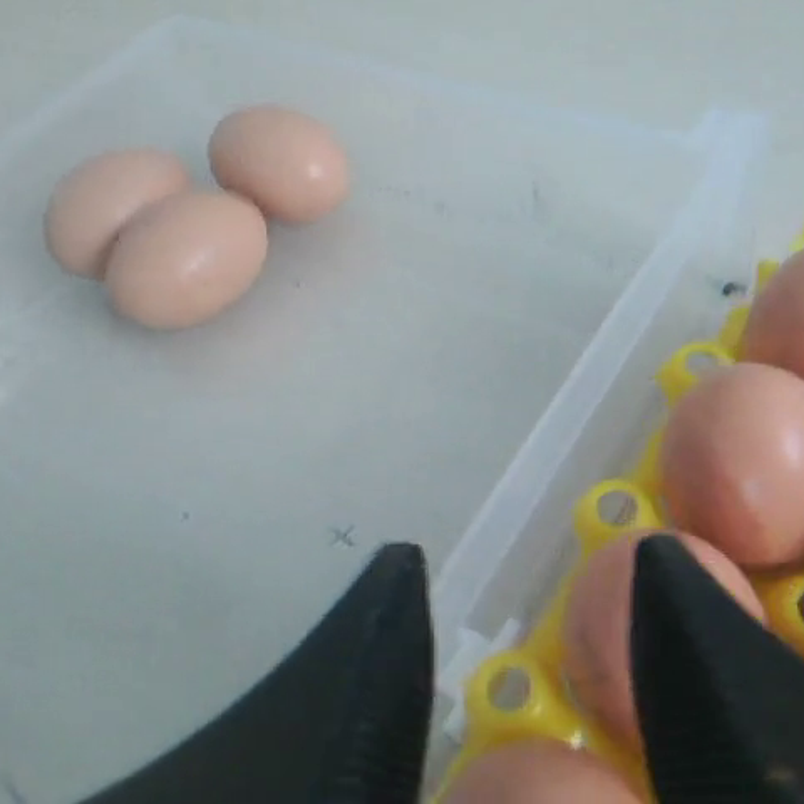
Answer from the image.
Q1. How much lateral travel brings the tool tip in line with the brown egg at (x=752, y=443)? Round it. Don't use digits.
A1. right: five centimetres

